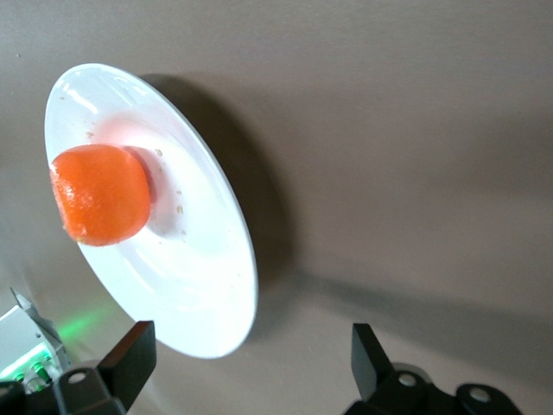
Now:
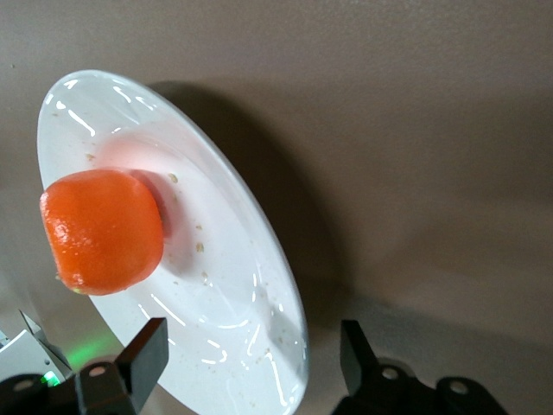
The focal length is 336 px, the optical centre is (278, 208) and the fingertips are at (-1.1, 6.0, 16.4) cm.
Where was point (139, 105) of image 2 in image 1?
[134, 92]
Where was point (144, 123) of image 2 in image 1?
[137, 106]
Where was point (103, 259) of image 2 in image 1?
[102, 213]
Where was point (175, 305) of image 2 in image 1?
[160, 262]
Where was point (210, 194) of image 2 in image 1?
[187, 164]
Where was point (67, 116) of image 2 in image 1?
[72, 99]
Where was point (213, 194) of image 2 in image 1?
[190, 164]
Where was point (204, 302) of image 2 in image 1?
[183, 256]
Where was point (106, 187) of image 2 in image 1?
[105, 156]
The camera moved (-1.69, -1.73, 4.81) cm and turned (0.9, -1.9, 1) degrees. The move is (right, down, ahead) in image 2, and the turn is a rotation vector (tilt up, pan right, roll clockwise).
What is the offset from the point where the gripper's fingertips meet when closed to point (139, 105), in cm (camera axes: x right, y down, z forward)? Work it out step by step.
Match in image 1: (134, 92)
Lens distortion: small
Without the rotation = (134, 92) rotated by (-0.9, 1.9, -1) degrees = (146, 102)
Parallax in x = 146 - 139 = 7 px, too small to triangulate
Depth ≈ 14.6 cm
Right of the camera = (x - centre x) * depth / focal length = (139 - 278) * 14.6 / 336 = -6.0 cm
Down from the camera = (y - centre y) * depth / focal length = (105 - 208) * 14.6 / 336 = -4.5 cm
From the fingertips = (right, down, depth) - fingertips = (-6.0, -4.5, 14.6) - (-1.1, 6.0, 16.4) = (-4.9, -10.5, -1.8) cm
Would the fingertips close on that exact spot? no
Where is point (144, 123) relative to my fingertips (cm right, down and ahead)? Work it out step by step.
Match in image 1: (137, 106)
Lens distortion: small
Without the rotation = (137, 106) rotated by (-0.9, 1.9, -1) degrees = (149, 115)
Parallax in y = 115 - 123 = -8 px, too small to triangulate
Depth ≈ 16.0 cm
Right of the camera = (x - centre x) * depth / focal length = (144 - 278) * 16.0 / 336 = -6.4 cm
Down from the camera = (y - centre y) * depth / focal length = (123 - 208) * 16.0 / 336 = -4.0 cm
From the fingertips = (right, down, depth) - fingertips = (-6.4, -4.0, 16.0) - (-1.1, 6.0, 16.4) = (-5.3, -10.0, -0.4) cm
Would the fingertips close on that exact spot? no
